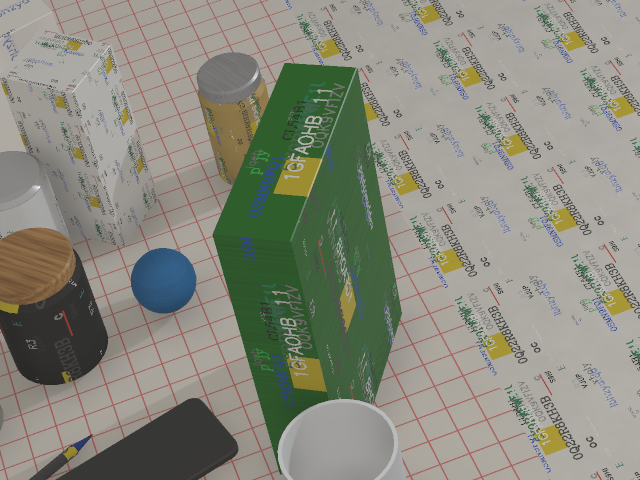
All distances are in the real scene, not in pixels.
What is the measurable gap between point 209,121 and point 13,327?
10.63 inches

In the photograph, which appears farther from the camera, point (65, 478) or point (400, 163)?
point (400, 163)

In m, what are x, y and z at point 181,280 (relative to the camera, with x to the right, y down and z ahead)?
(-0.118, 0.035, 1.526)

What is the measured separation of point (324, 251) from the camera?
1283 millimetres

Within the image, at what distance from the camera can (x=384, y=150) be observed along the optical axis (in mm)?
2887

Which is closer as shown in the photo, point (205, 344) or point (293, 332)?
point (293, 332)

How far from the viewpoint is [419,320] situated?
151.0 centimetres

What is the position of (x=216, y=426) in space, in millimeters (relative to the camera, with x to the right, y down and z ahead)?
(-84, 152, 1453)

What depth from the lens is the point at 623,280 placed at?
2.617m

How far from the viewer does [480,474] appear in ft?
4.563

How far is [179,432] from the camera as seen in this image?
1455mm

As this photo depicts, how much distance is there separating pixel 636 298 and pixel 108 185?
1208mm

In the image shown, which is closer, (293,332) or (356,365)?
(293,332)

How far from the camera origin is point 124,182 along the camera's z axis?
5.249 ft

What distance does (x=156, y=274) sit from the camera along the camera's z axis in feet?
4.989

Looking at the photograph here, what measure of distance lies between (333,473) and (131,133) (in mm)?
390

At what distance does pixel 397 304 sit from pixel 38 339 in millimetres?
299

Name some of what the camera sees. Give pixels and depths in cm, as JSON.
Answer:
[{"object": "jar", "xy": [48, 308], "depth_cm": 145.0}, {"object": "box", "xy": [82, 133], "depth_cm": 152.5}]
